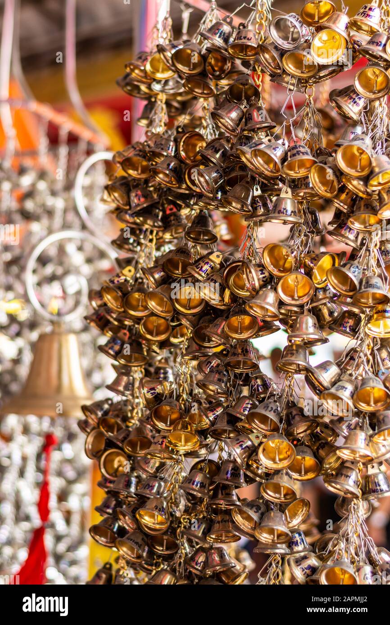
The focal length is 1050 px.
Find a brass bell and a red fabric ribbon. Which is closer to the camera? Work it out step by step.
Brass bell: at (330, 39), depth ≈ 93.4 cm
Red fabric ribbon: at (38, 538), depth ≈ 131.0 cm
Compare the depths: 93.4 < 131.0
Answer: brass bell
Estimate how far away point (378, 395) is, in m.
0.903
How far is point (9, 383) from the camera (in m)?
1.750
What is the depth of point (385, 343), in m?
0.943
